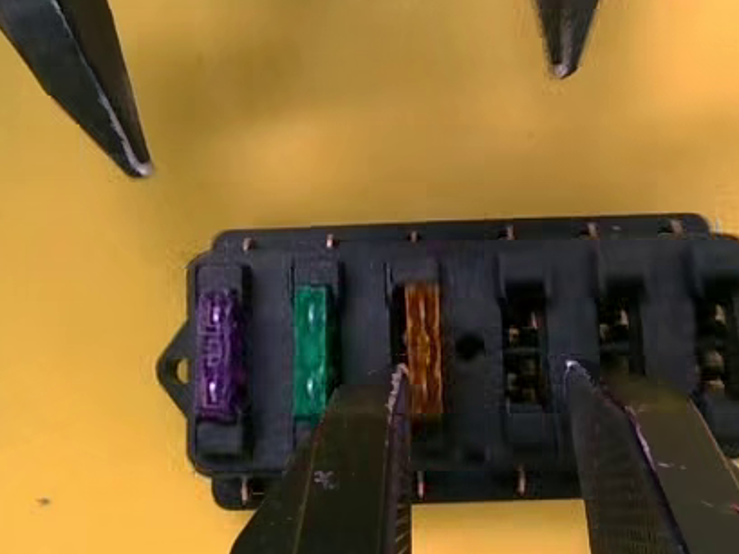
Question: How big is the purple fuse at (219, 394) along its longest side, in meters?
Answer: 0.020 m

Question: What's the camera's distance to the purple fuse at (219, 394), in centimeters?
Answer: 10.5 cm

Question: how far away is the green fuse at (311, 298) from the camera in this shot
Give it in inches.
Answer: 4.2 in

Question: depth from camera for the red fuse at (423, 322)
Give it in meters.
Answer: 0.108 m

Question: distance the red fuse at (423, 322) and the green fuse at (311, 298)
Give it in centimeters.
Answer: 1.7 cm

